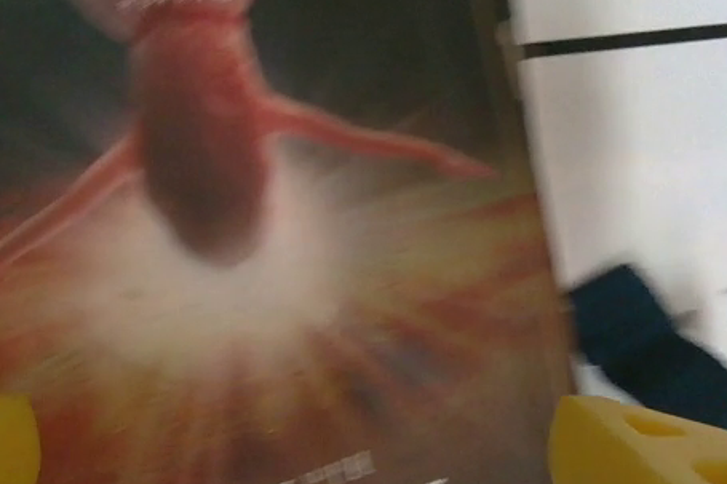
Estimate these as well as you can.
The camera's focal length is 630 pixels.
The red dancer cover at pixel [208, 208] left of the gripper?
yes
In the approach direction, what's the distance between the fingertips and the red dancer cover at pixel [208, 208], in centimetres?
The red dancer cover at pixel [208, 208]: 3.6 cm.
